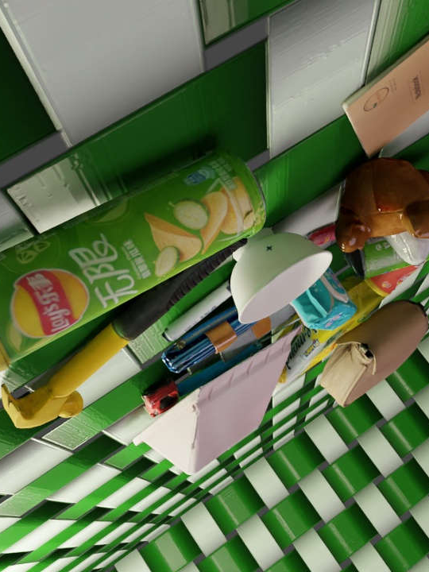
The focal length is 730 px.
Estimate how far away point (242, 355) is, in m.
1.05
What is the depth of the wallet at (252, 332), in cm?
99.4
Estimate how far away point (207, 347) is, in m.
0.85
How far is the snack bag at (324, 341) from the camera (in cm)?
120.2
